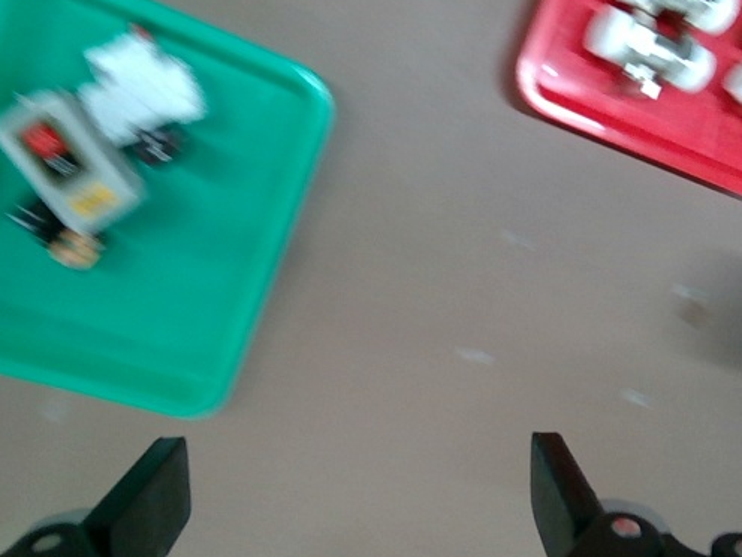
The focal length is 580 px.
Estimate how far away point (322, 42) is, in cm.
48.7
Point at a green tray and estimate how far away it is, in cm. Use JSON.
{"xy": [147, 331], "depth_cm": 52.3}
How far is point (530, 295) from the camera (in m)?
0.588
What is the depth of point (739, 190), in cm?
57.4
